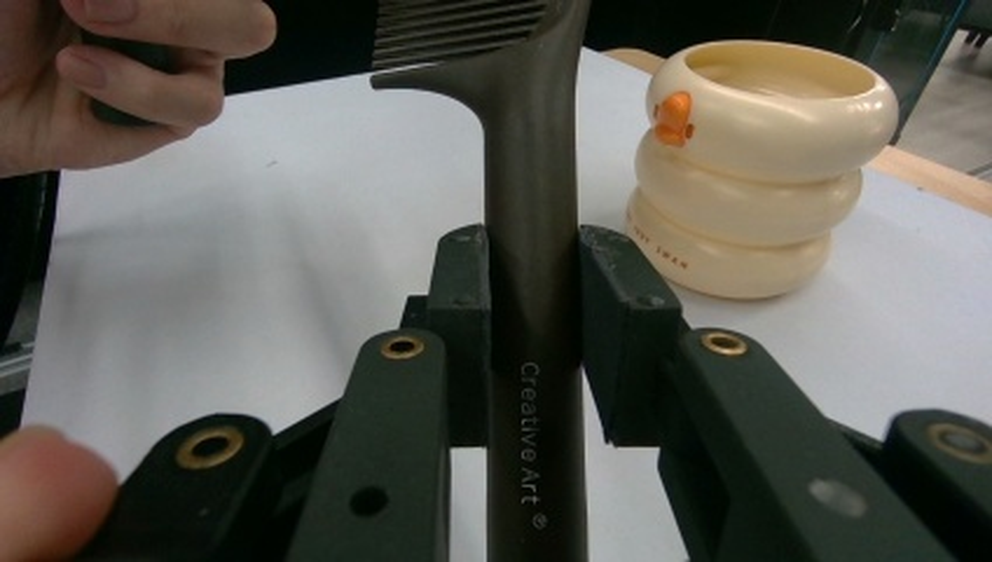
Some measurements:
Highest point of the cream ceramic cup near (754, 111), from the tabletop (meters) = 0.101
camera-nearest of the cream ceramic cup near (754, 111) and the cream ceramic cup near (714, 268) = cream ceramic cup near (754, 111)
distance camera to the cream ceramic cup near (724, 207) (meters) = 0.220
